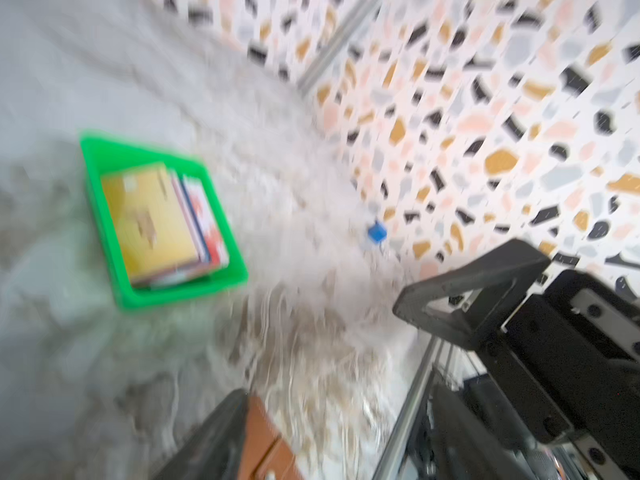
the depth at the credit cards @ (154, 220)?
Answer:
around 0.229 m
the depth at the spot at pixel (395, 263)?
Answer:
around 0.634 m
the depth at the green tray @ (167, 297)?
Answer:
around 0.212 m
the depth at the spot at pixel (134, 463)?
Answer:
around 0.169 m
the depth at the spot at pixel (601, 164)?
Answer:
around 0.505 m
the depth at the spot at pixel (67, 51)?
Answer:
around 0.303 m
